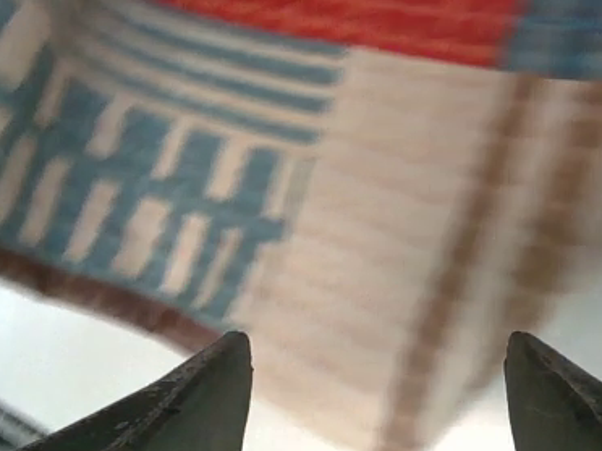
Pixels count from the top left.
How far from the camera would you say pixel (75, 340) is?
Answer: Approximately 30.5 centimeters
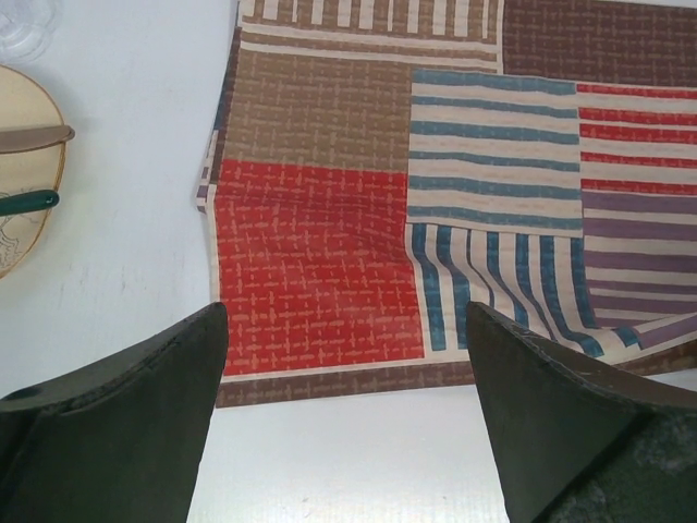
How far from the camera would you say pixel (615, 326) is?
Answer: Approximately 33.3 centimeters
